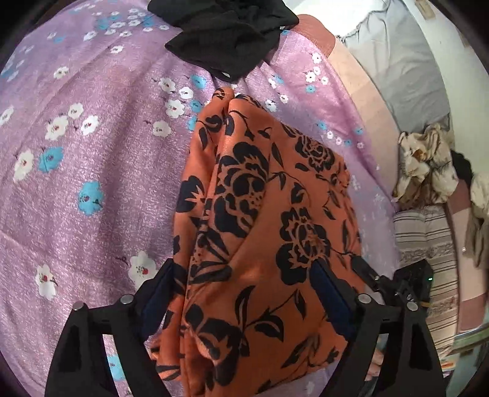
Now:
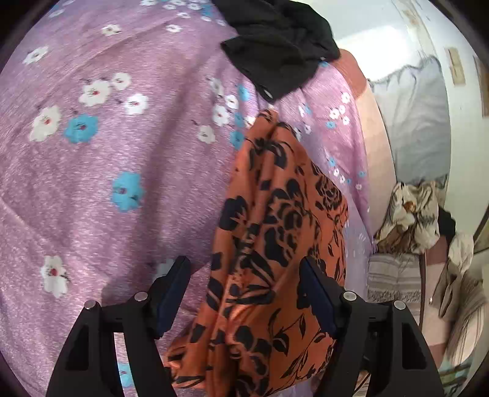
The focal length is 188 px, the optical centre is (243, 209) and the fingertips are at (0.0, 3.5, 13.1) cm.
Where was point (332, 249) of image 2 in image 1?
[332, 212]
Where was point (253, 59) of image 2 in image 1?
[202, 48]
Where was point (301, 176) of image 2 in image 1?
[266, 139]
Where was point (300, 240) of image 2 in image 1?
[263, 205]
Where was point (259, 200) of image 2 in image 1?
[213, 173]
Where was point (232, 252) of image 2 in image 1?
[193, 233]
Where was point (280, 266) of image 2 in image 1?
[235, 237]
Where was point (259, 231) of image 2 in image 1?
[211, 205]
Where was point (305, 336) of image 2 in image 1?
[308, 316]
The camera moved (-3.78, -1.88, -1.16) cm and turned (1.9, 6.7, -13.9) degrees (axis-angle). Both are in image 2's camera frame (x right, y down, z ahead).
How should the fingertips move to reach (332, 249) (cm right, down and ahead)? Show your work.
In image 1: (332, 212)
Lens distortion: too large to triangulate
Depth ≈ 19.1 cm
Right of the camera ≈ 10.1 cm
Down from the camera ≈ 4.6 cm
From the fingertips = (right, down, depth) - fingertips = (10.1, 4.6, 19.1) - (0.0, 3.5, 13.1) = (10.1, 1.1, 6.0) cm
Between the fingers? no
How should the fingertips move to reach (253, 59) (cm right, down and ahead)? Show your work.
In image 1: (202, 48)
Lens distortion: too large to triangulate
Depth ≈ 19.9 cm
Right of the camera ≈ 1.4 cm
Down from the camera ≈ -20.8 cm
From the fingertips = (right, down, depth) - fingertips = (1.4, -20.8, 19.9) - (0.0, 3.5, 13.1) = (1.4, -24.3, 6.8) cm
Between the fingers? no
